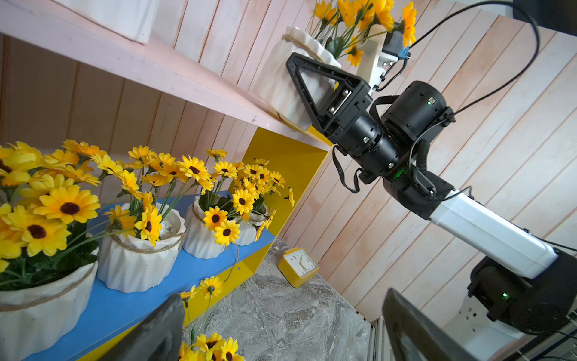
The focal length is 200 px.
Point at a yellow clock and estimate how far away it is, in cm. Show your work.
Location: (297, 265)
Edge pixels: (286, 251), (308, 279)
Size in the image = √((308 − 286)² + (279 − 251)²) = 36 px
True size ≈ 11.2 cm
Distance = focal length × true size ÷ size in the image = 200 × 11.2 ÷ 36 = 62.2 cm
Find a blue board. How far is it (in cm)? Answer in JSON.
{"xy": [115, 311], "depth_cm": 23.5}
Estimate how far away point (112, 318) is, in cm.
23.0
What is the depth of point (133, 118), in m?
0.45
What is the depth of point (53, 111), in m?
0.35
